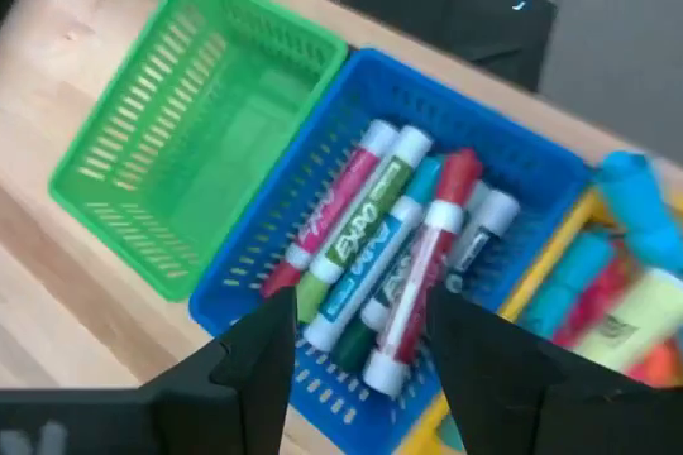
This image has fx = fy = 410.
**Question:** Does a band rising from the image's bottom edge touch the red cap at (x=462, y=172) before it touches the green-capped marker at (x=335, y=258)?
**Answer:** no

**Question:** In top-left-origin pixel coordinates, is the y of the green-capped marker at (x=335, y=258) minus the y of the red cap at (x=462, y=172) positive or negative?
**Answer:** positive

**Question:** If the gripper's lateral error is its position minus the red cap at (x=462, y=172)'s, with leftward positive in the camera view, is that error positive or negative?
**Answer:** positive

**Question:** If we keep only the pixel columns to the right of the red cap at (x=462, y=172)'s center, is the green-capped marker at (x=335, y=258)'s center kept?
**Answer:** no

